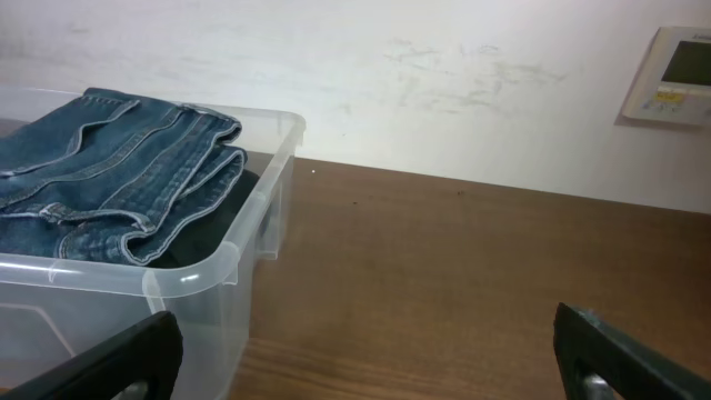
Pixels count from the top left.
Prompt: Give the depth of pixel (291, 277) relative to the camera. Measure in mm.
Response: 370 millimetres, roughly.

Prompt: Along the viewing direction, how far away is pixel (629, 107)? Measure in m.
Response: It's about 0.524 metres away.

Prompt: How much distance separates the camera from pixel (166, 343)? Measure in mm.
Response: It's roughly 85 millimetres from the lens.

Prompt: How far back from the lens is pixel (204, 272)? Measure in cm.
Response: Pixel (204, 272) sits about 17.0 centimetres away.

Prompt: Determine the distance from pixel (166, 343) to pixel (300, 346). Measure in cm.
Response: Around 22.9 centimetres, point to point.

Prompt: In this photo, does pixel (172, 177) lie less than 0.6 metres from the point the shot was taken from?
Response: yes

